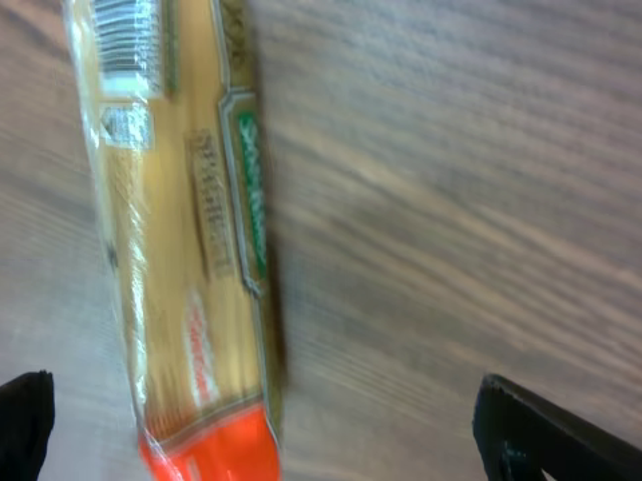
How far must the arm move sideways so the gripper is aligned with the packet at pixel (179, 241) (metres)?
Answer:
Approximately 0.03 metres left.
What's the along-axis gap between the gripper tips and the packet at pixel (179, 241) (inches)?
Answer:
2 inches ahead.
